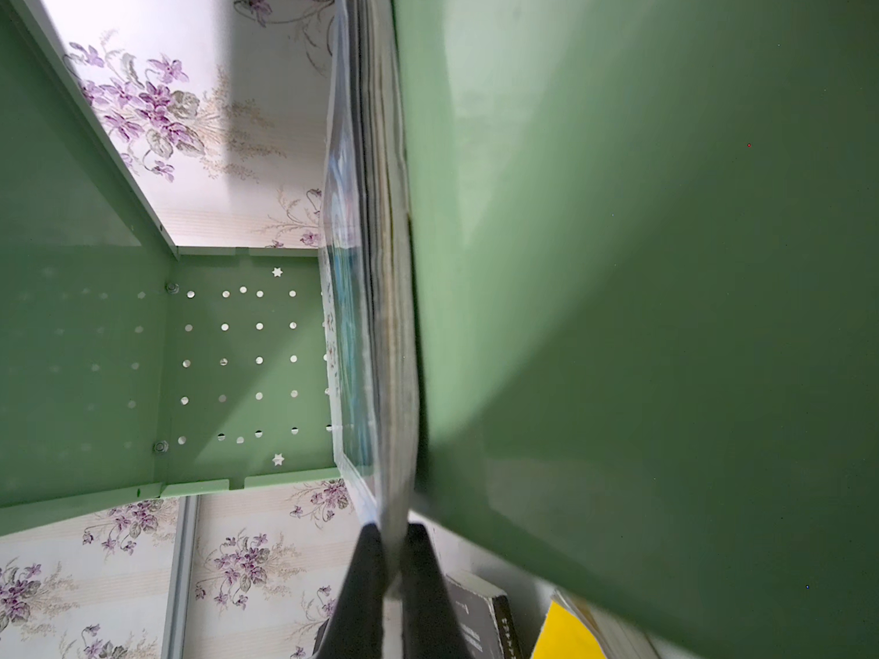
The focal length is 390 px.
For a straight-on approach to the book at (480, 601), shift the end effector 6 cm right and 19 cm down.
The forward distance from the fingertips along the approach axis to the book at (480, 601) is 10 cm.
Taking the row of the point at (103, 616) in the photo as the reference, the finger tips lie above it.
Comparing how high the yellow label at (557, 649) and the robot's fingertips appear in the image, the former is lower.
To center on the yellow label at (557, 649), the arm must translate right.
